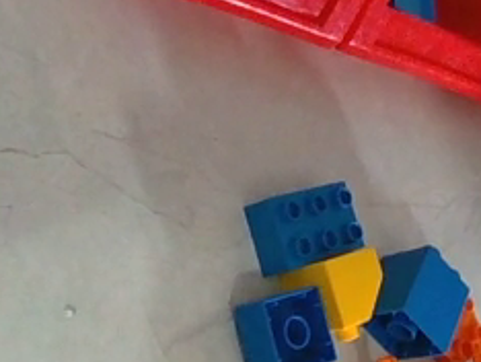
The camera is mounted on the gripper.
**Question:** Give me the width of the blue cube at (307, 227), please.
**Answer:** 3.1 cm

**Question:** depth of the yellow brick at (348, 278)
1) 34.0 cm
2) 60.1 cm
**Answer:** 1

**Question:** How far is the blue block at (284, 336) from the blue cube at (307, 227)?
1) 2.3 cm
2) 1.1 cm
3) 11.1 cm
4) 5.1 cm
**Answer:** 4

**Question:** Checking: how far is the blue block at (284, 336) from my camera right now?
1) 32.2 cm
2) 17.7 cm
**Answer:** 1

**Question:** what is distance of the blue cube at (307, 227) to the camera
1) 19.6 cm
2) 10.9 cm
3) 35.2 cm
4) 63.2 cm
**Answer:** 3

